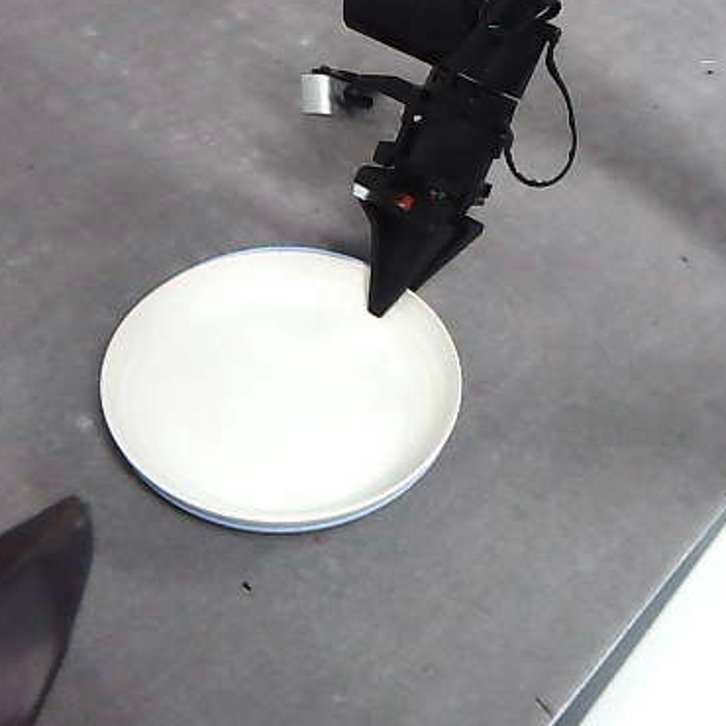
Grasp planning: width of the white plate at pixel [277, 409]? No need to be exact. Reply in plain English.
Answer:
The white plate at pixel [277, 409] has a width of 8 in.
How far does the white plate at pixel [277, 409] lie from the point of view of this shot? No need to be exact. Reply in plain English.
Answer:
From the lens, the white plate at pixel [277, 409] is about 21 in away.
